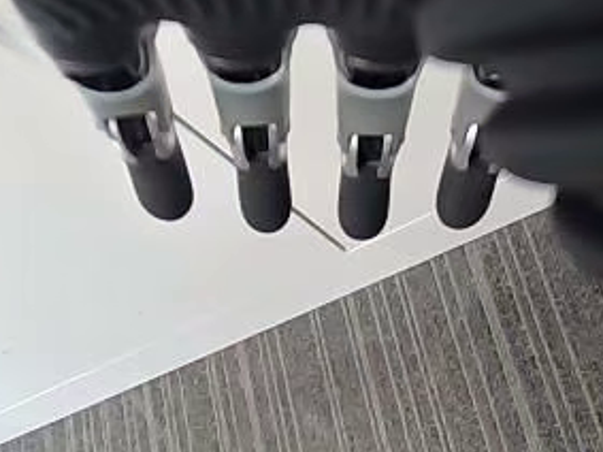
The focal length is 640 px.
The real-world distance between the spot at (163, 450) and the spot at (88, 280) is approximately 12in.
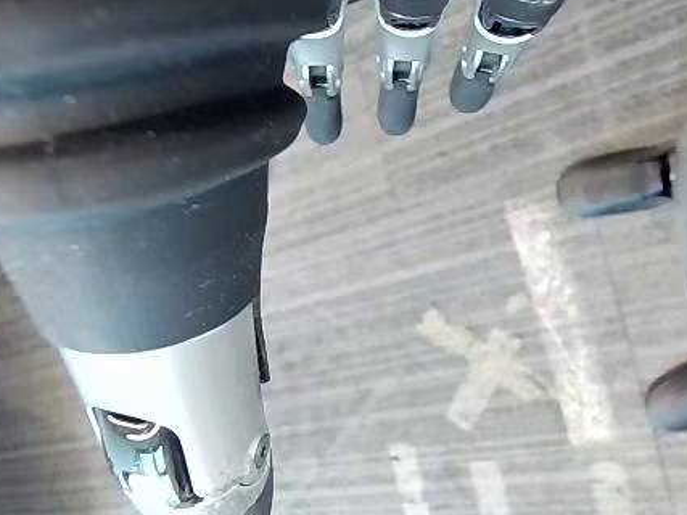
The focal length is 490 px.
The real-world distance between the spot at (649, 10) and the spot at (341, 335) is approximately 23in.
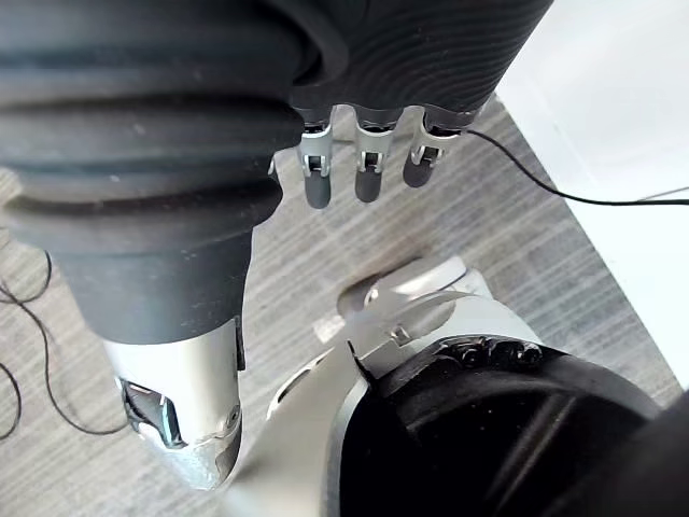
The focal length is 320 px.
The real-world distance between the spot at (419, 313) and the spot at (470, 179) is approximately 21in.
